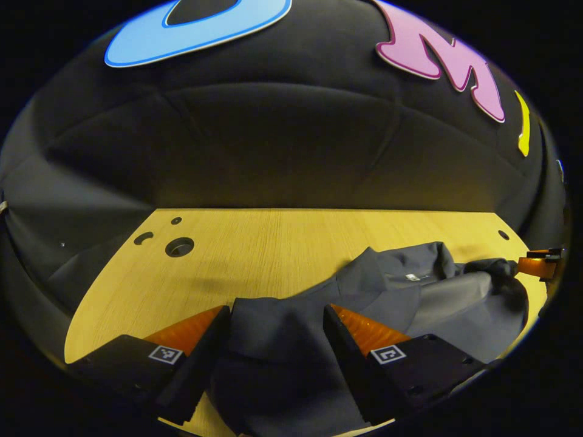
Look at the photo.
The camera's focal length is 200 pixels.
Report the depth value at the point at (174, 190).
The point at (174, 190) sits about 31.7 cm away.
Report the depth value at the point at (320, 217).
The point at (320, 217) sits about 36.8 cm away.
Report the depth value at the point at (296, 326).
The point at (296, 326) sits about 16.8 cm away.
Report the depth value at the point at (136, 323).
The point at (136, 323) sits about 15.4 cm away.
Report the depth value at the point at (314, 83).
The point at (314, 83) sits about 18.5 cm away.
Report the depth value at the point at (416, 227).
The point at (416, 227) sits about 35.3 cm away.
